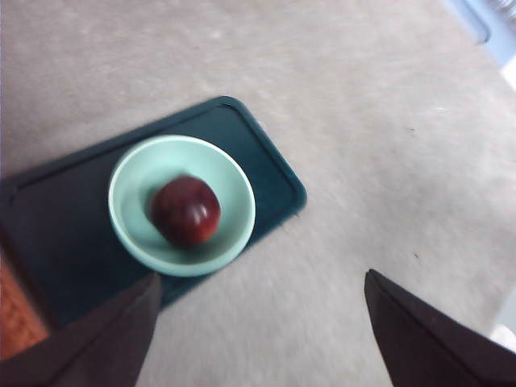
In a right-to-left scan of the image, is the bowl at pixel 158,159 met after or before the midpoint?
after
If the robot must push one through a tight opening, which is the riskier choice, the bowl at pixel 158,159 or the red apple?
the bowl
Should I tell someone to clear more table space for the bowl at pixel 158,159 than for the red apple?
yes
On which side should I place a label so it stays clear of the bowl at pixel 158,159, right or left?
right
